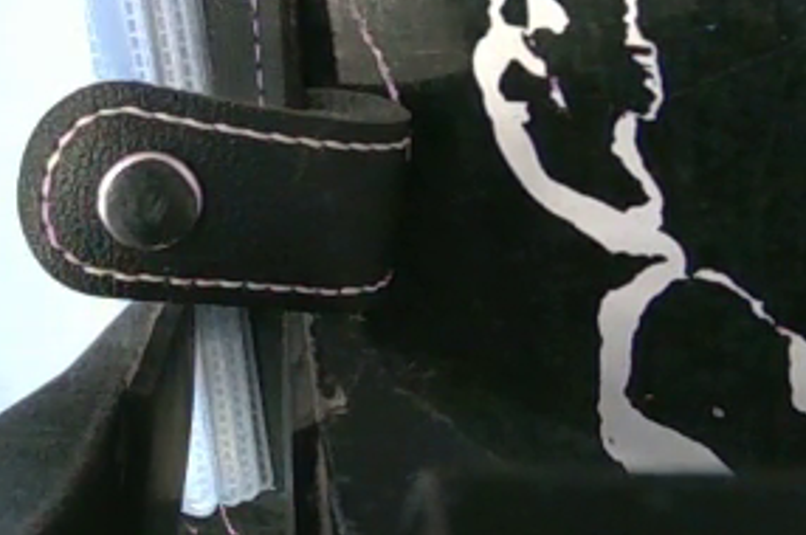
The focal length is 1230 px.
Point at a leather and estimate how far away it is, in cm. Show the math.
Location: (297, 167)
Endpoints: (20, 188), (397, 202)
Span in the image = √((397 − 20)² + (202 − 188)²) = 377 px
True span ≈ 3.8 cm
Distance = focal length × true span / span in the image = 1230 × 3.8 / 377 = 12.4 cm
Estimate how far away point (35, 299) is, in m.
0.165
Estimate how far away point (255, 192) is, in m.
0.120
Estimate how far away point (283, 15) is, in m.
0.133
